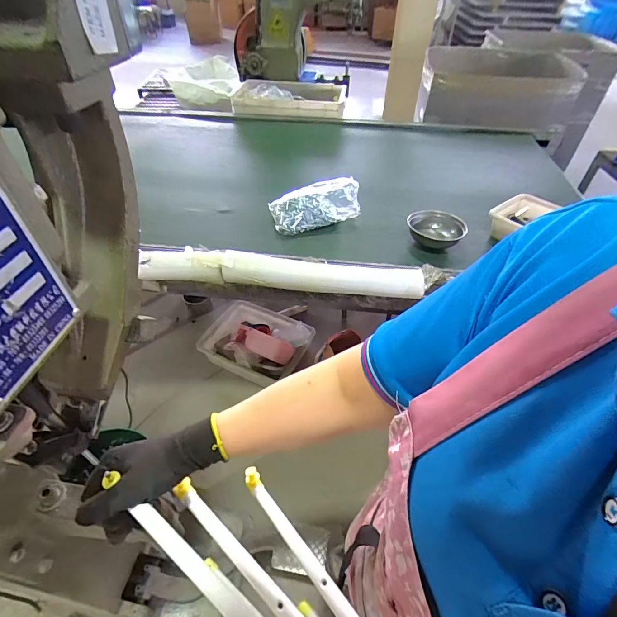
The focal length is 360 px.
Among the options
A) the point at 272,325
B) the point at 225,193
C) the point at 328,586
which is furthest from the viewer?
the point at 272,325

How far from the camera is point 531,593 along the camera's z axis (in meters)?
0.164

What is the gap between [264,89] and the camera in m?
1.995

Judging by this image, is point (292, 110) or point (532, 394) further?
point (292, 110)

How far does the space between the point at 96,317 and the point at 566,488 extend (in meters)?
0.302

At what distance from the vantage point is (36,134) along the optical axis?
20.8cm

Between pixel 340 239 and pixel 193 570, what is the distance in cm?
88.7

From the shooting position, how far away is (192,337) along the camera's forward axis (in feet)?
6.308

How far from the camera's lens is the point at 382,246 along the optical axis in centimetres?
109.3

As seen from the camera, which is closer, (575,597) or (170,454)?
(575,597)

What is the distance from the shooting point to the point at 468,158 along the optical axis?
1.583 metres

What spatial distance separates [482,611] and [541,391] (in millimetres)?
109

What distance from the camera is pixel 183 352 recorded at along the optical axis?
1860mm

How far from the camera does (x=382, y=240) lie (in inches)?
42.70

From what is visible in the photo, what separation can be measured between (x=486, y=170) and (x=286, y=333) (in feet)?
3.899

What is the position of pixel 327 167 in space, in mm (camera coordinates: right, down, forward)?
(86, -650, 1653)

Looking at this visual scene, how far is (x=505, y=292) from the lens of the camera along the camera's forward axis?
0.233 m

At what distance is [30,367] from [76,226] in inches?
4.15

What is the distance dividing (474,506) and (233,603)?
0.789 feet

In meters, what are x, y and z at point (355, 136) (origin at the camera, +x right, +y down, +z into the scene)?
(0.214, -0.780, 1.629)

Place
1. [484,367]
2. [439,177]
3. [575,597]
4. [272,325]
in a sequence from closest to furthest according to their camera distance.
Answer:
[575,597]
[484,367]
[439,177]
[272,325]

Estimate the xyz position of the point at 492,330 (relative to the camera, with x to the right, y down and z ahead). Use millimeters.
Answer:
(117, 14, 228)

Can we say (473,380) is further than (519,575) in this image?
Yes
